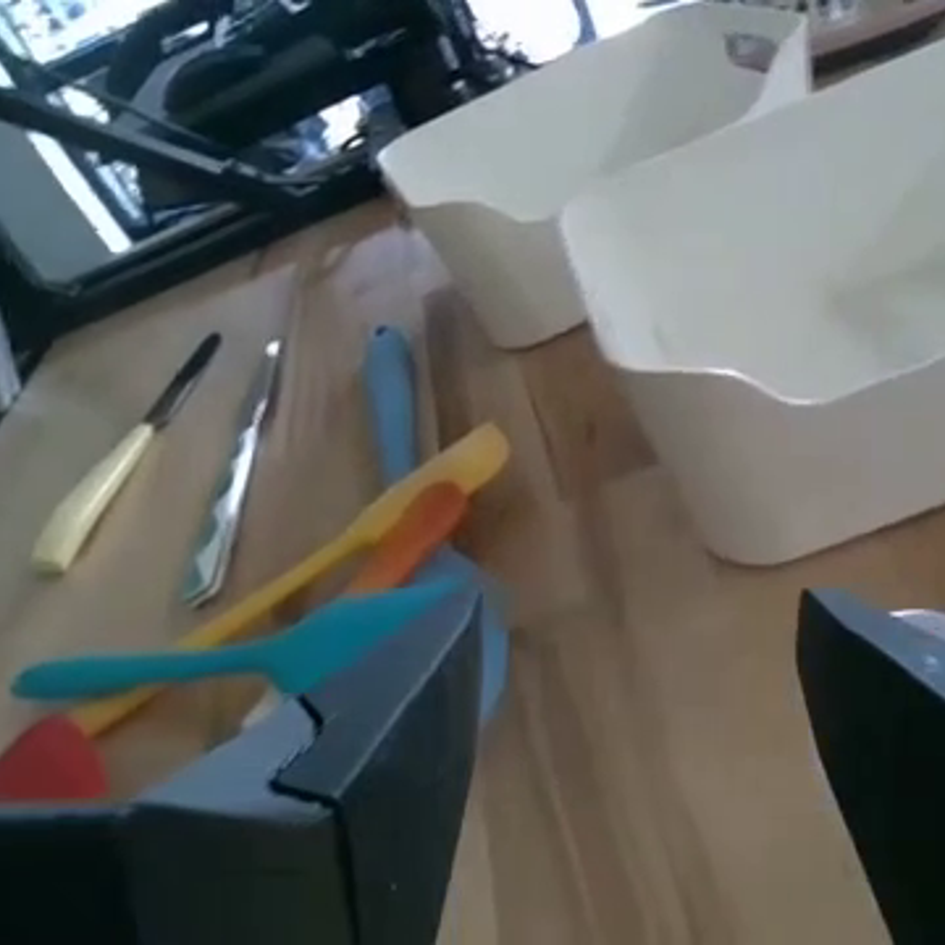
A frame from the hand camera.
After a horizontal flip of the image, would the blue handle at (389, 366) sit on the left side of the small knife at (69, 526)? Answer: yes
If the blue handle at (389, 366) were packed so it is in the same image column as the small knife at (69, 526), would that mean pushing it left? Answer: yes
